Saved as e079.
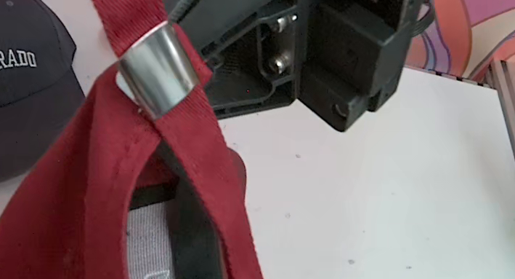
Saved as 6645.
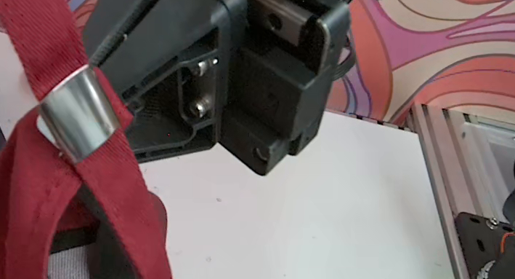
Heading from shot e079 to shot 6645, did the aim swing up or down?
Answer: Up.
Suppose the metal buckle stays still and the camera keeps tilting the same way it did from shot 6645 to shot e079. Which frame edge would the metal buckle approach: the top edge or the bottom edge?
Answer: The top edge.
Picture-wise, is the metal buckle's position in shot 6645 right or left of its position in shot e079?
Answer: Left.
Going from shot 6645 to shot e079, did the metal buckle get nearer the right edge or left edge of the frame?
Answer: Right edge.
